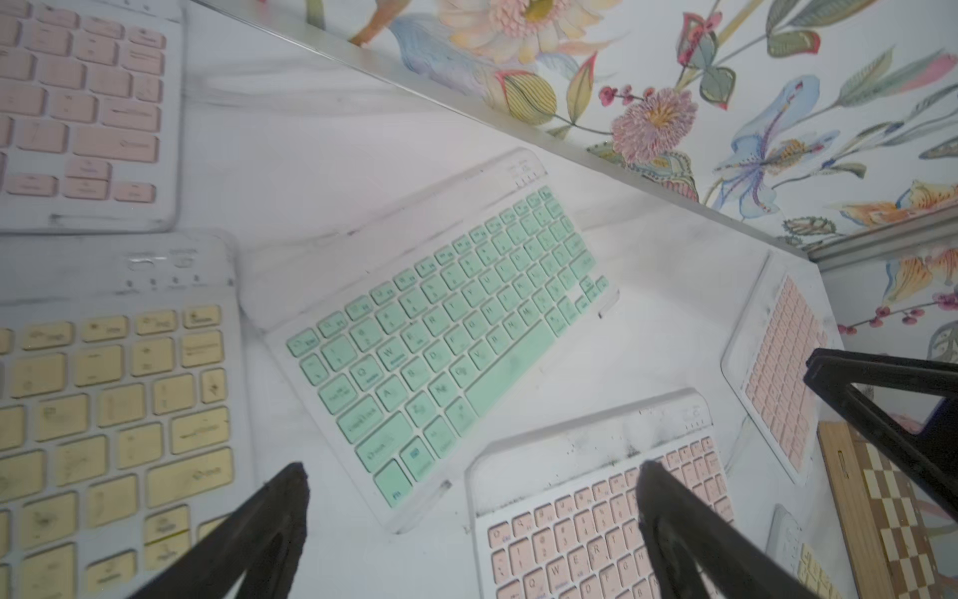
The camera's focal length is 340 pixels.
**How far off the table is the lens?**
7.9 inches

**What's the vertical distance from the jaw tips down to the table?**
4.1 inches

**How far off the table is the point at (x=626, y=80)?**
2.0 inches

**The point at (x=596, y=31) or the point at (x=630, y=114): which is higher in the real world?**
the point at (x=596, y=31)

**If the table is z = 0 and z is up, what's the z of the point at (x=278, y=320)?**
0.0 inches

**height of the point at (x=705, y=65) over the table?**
3.6 inches

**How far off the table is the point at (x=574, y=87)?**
1.0 inches

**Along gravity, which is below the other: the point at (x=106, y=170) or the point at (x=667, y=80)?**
the point at (x=106, y=170)

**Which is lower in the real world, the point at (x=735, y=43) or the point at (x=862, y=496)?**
the point at (x=862, y=496)

